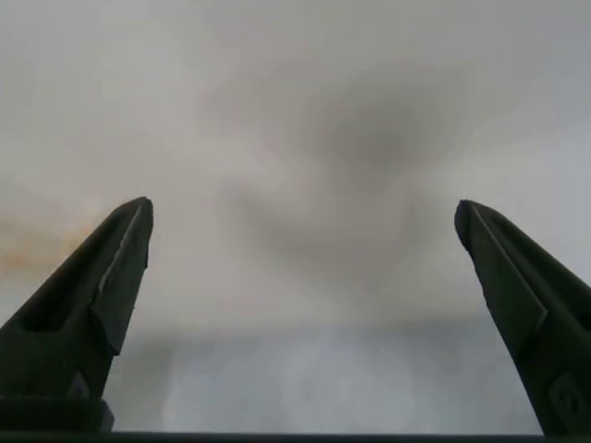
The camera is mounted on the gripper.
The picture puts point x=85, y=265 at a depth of 9.4 centimetres.
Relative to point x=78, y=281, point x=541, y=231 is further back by 16.4 centimetres.
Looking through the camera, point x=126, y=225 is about 10.9 centimetres away.
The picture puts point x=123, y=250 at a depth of 10.3 centimetres.
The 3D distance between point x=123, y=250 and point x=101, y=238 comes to 0.7 centimetres.
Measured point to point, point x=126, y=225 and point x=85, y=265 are 1.8 centimetres apart.
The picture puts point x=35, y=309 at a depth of 7.9 centimetres.
